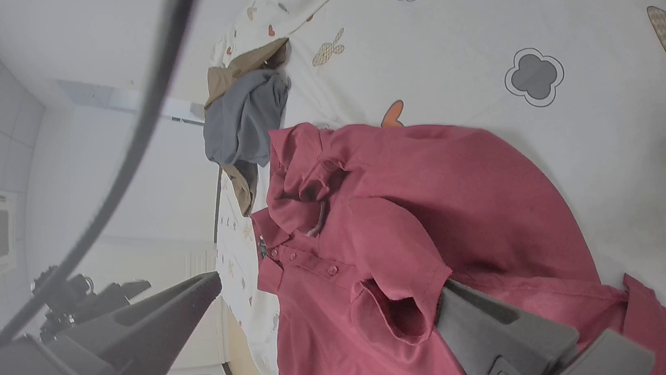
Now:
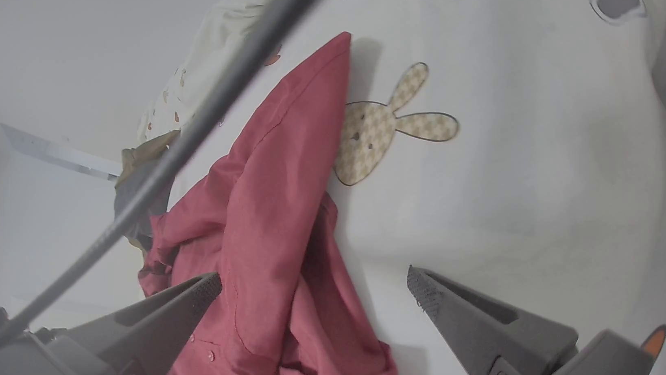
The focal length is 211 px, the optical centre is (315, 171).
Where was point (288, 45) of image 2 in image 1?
out of view
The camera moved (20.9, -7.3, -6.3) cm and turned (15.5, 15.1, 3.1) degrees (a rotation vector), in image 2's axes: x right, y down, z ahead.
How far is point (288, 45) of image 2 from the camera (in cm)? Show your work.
Same point in image 1: out of view, so can't triangulate
Depth: about 24.0 cm
